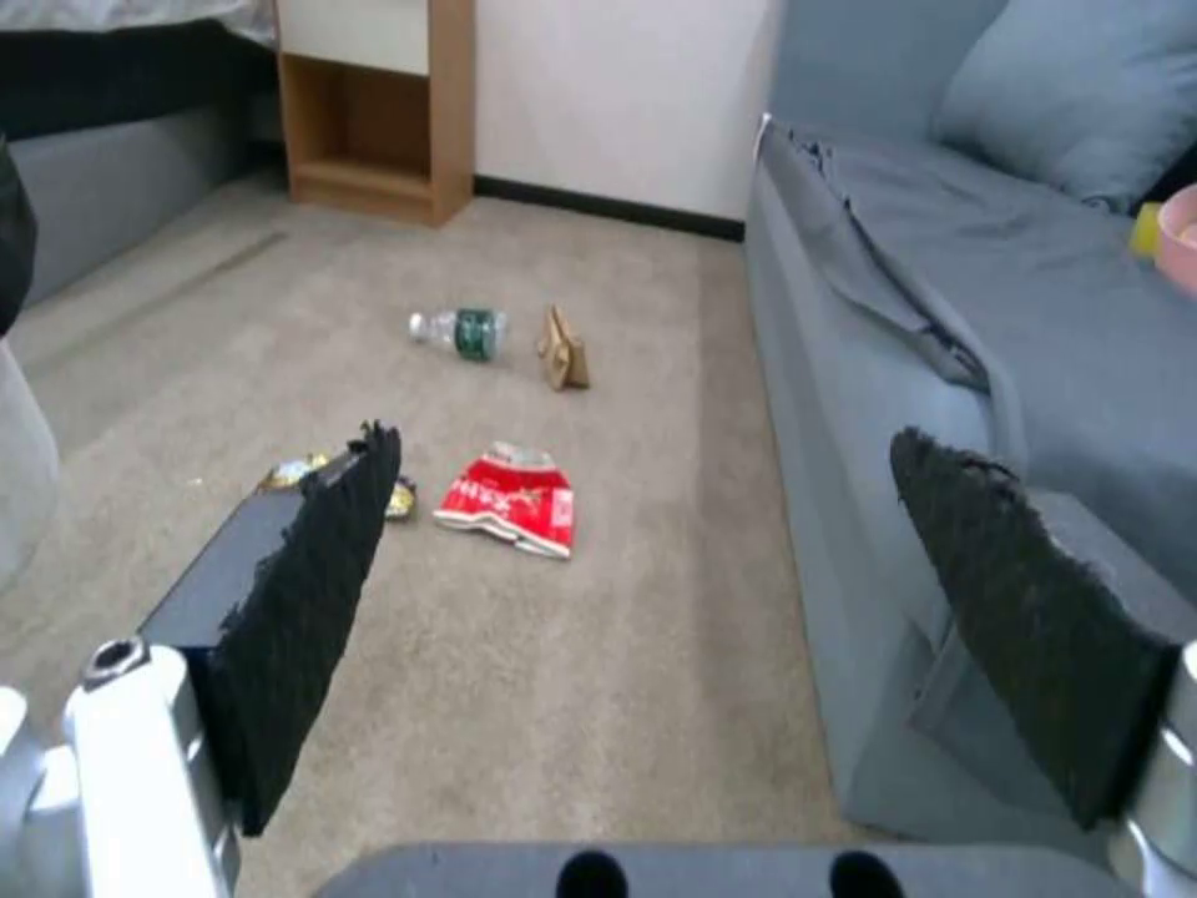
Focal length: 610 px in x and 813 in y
(1) Calculate the distance from the red-and-white wrapper at <513, 494> to the green label at <475, 322>.
A) 14.1 inches B) 7.9 inches
Solution: A) 14.1 inches
(2) Which is nearer in depth, the red-and-white wrapper or the green label?
A) the green label B) the red-and-white wrapper
Solution: B) the red-and-white wrapper
(3) What is the true length of the red-and-white wrapper, not its size in pixels?
A) 5.9 inches B) 8.8 inches
Solution: A) 5.9 inches
